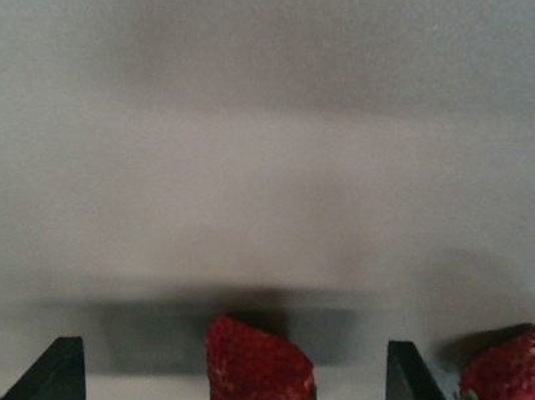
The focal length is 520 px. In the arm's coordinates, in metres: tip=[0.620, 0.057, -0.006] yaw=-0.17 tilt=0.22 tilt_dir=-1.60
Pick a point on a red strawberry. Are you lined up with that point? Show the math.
Red strawberry: pixel (521, 374)
Where the gripper would land: (240, 351)
Error right in the picture ≈ 0.082 m
Error up in the picture ≈ 0.004 m
Picture right, in the arm's axes = (cos(yaw), sin(yaw)) = (cos(-0.17), sin(-0.17)) = (0.986, -0.169)
Picture up, in the arm's axes = (-sin(yaw), cos(yaw)) = (0.169, 0.986)
Move = error right × picture right + error up × picture up = 0.082 × (0.986, -0.169) + 0.004 × (0.169, 0.986) = (0.082, -0.010) m
Target = tip + move = (0.620, 0.057) + (0.082, -0.010) = (0.702, 0.047) m
Length of the move = √(0.082² + (-0.010)²) = 0.083 m
Lined up (within 0.02 m)? 0.083 ≥ 0.02, so no
